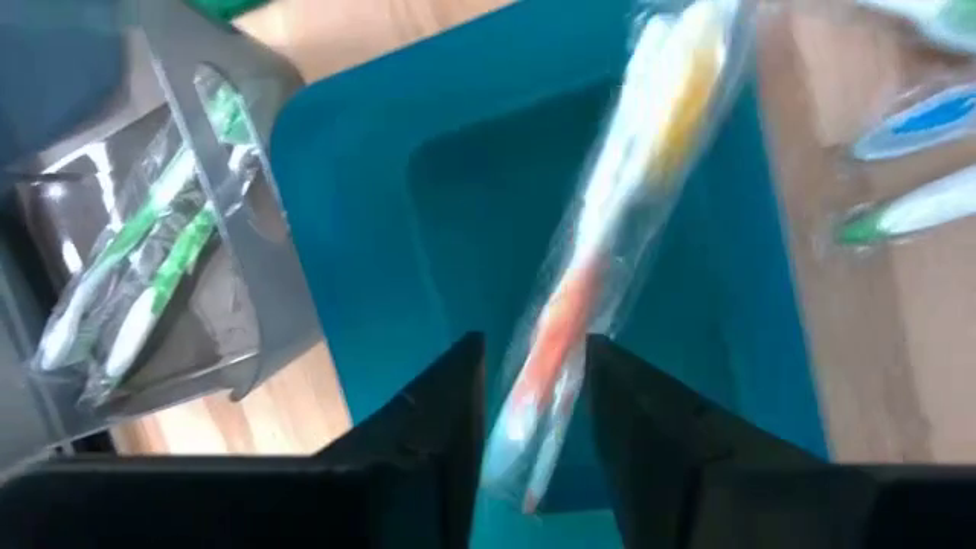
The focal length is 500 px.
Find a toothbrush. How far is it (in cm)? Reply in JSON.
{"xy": [940, 203], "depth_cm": 15.8}
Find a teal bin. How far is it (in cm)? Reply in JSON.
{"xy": [432, 145], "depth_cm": 19.8}
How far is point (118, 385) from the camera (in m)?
0.252
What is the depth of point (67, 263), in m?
0.259
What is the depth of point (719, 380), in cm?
18.8
